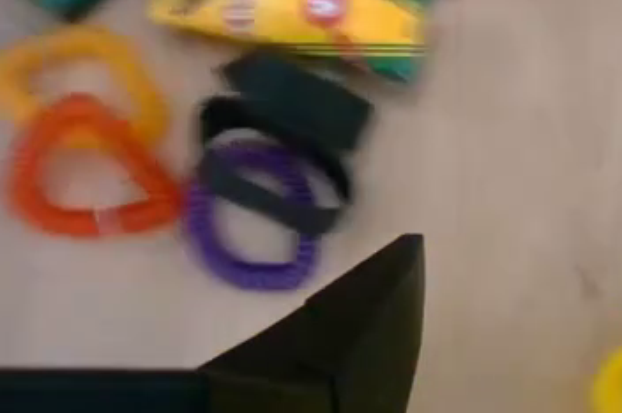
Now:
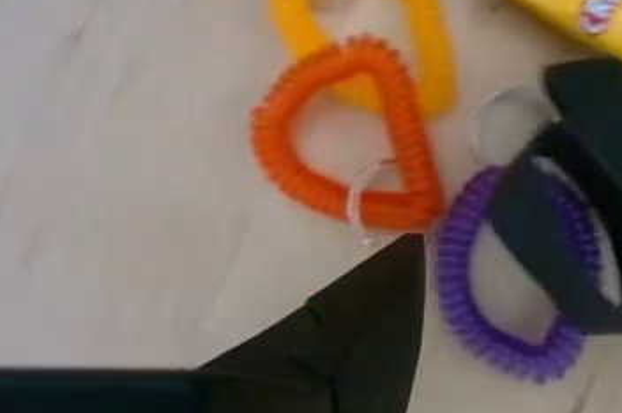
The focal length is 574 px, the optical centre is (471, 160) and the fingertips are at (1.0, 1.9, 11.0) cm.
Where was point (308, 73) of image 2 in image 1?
[31, 139]
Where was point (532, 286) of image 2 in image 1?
[277, 225]
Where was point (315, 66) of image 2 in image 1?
[36, 132]
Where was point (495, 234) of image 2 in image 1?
[229, 201]
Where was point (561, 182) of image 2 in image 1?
[261, 142]
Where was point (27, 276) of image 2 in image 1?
out of view
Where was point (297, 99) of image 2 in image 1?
[31, 161]
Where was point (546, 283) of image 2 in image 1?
[282, 217]
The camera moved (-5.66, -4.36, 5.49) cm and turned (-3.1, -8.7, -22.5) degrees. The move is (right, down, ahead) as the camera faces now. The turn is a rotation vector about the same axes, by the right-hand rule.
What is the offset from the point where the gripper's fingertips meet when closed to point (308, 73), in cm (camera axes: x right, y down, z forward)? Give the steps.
Match in image 1: (31, 139)
Lens distortion: small
With the camera's turn undone = (31, 139) rotated by (3.1, 8.7, 22.5) degrees = (193, -26)
Shift in x = 193 − 308 = -115 px
Pixels from centre = 193 − 471 = -278 px
Depth = (focal length × move right − pixels from centre × move ahead) / shift = (574 × (-5.66) − (-278) × 5.49) / (-115) = (-3248.84 − (-1526.22)) / (-115) = -1722.62 / (-115) = 15.0 cm
Right of the camera = (x − centre x) × depth / focal length = (308 − 471) × 15.0 / 574 = -4.3 cm
Down from the camera = (y − centre y) × depth / focal length = (73 − 160) × 15.0 / 574 = -2.3 cm
Offset = (right, down, depth) − fingertips = (-4.3, -2.3, 15.0) − (1.0, 1.9, 11.0) = (-5.3, -4.2, 4.0) cm
Between the fingers? no
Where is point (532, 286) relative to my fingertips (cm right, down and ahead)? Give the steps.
Match in image 1: (277, 225)
Lens distortion: small
With the camera's turn undone = (277, 225) rotated by (3.1, 8.7, 22.5) degrees = (365, 133)
Shift in x = 365 − 532 = -167 px
Pixels from centre = 365 − 471 = -106 px
Depth = (focal length × move right − pixels from centre × move ahead) / shift = (574 × (-5.66) − (-106) × 5.49) / (-167) = (-3248.84 − (-581.94)) / (-167) = -2666.9 / (-167) = 16.0 cm
Right of the camera = (x − centre x) × depth / focal length = (532 − 471) × 16.0 / 574 = 1.7 cm
Down from the camera = (y − centre y) × depth / focal length = (286 − 160) × 16.0 / 574 = 3.5 cm
Offset = (right, down, depth) − fingertips = (1.7, 3.5, 16.0) − (1.0, 1.9, 11.0) = (0.7, 1.6, 5.0) cm
Between the fingers? no
